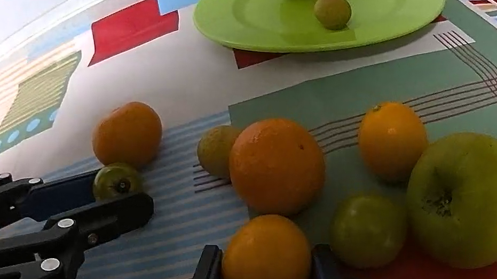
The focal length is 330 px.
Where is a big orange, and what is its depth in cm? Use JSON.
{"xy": [127, 134], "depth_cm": 16.2}
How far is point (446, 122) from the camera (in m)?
0.157
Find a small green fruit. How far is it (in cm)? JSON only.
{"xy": [333, 11], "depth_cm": 21.3}
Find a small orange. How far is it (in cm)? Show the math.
Location: (265, 264)
Endpoints: (221, 265), (310, 265)
Apparent span = 310 - 221 = 89 px
True span ≈ 3.0 cm
Distance from the camera = focal length * true span / apparent span = 330 * 3.0 / 89 = 11.1 cm
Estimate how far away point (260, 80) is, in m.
0.211
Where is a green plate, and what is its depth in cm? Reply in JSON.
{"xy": [399, 1], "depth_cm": 23.3}
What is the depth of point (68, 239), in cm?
10.3
